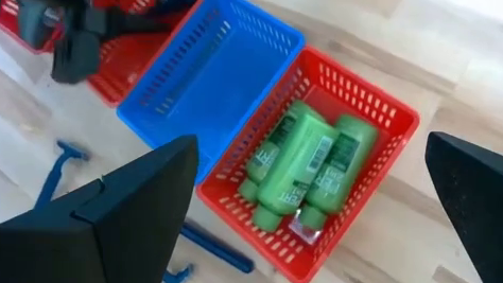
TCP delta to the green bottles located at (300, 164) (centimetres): left 0, then down 9, then forward 14
